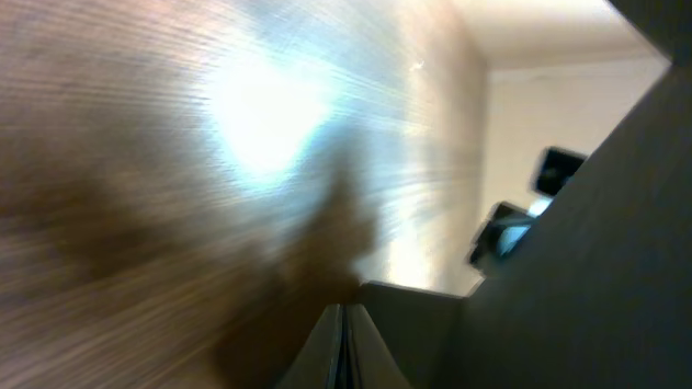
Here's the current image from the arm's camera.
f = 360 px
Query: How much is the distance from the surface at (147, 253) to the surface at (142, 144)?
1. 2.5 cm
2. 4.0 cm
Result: 2. 4.0 cm
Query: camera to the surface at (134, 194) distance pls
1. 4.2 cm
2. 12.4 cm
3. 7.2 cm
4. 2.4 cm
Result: 2. 12.4 cm
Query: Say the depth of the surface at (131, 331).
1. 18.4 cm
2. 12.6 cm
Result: 2. 12.6 cm
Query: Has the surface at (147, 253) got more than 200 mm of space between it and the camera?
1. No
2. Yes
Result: 1. No
